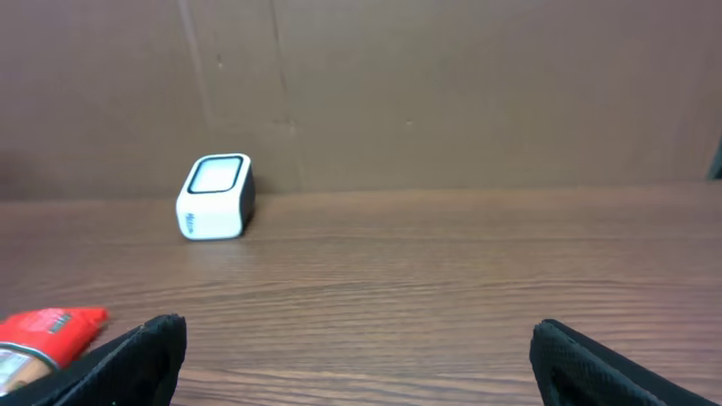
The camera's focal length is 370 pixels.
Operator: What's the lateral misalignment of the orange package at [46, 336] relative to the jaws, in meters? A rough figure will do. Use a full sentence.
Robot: I need to move sideways to line up with the orange package at [46, 336], and the move is 0.28m to the left.
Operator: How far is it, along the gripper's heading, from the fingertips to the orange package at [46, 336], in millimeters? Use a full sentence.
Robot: The forward offset of the orange package at [46, 336] from the gripper's fingertips along the tool axis is 168mm.
